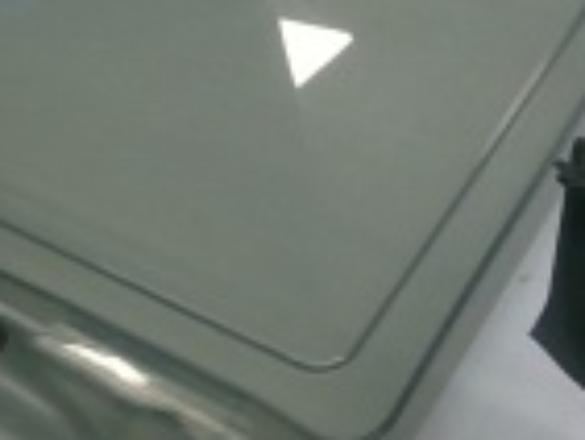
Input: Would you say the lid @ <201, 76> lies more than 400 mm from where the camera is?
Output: No
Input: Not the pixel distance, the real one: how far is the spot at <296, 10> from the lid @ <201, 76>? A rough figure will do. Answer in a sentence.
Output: The direct distance between the spot at <296, 10> and the lid @ <201, 76> works out to 27 mm.
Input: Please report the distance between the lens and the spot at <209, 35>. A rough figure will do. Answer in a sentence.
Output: Along the camera's viewing axis, the spot at <209, 35> is 212 mm out.
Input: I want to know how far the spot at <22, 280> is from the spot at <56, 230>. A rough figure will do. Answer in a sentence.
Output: The distance from the spot at <22, 280> to the spot at <56, 230> is 13 mm.
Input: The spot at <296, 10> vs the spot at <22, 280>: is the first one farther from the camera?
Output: Yes
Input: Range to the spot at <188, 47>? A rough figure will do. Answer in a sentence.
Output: The estimated depth of the spot at <188, 47> from the camera is 211 mm.
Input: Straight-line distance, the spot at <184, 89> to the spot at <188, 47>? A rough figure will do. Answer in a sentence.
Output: The Euclidean distance from the spot at <184, 89> to the spot at <188, 47> measures 13 mm.
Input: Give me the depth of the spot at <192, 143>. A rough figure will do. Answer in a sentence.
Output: Along the camera's viewing axis, the spot at <192, 143> is 193 mm out.
